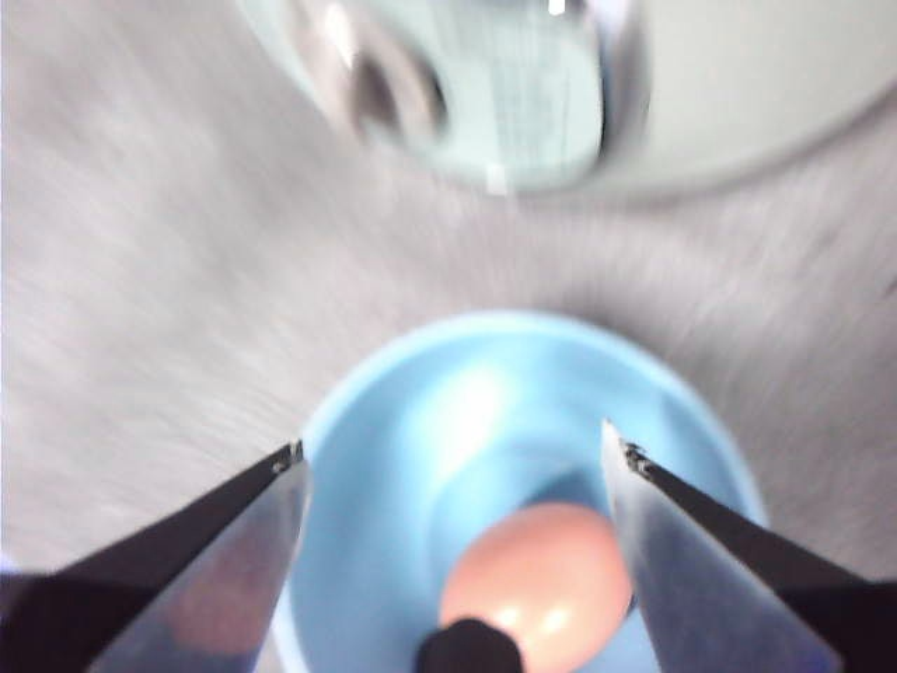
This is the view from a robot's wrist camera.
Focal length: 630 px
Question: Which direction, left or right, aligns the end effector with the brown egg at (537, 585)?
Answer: The brown egg at (537, 585)? right.

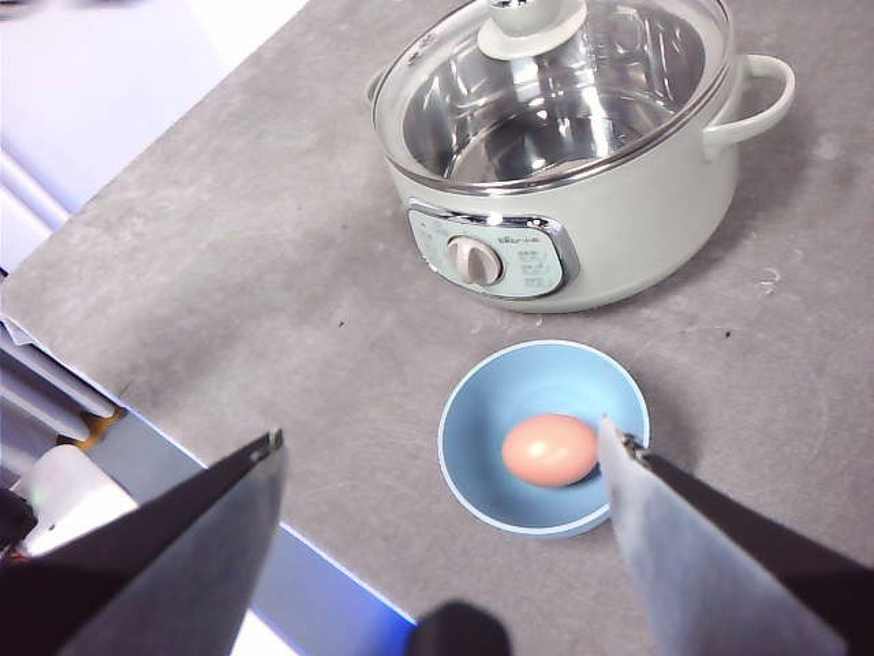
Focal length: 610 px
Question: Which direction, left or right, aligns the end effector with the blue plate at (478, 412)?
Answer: The blue plate at (478, 412)? right.

